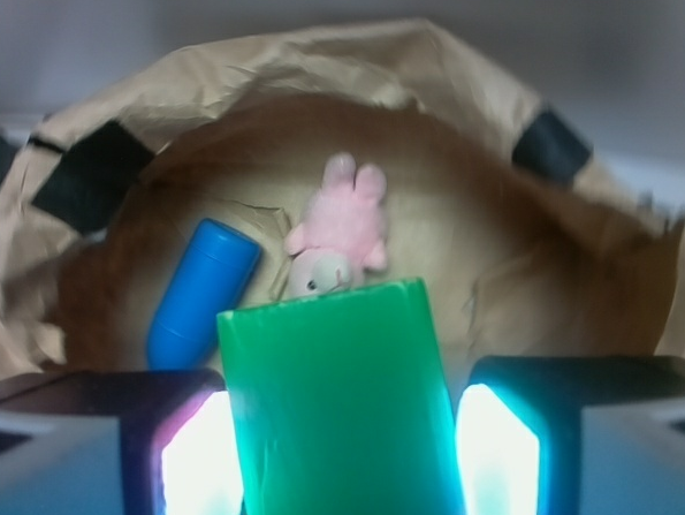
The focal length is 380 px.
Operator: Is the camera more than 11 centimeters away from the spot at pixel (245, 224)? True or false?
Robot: true
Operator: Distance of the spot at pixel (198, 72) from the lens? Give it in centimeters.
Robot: Roughly 11.3 centimeters.
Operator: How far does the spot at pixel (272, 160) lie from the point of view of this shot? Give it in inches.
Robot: 7.8 inches or so.
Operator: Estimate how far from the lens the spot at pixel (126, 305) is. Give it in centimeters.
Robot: Estimated at 20.2 centimeters.
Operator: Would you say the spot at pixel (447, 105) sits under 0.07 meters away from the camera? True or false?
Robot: false
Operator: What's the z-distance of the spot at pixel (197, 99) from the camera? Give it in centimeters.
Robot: Maybe 11.3 centimeters.
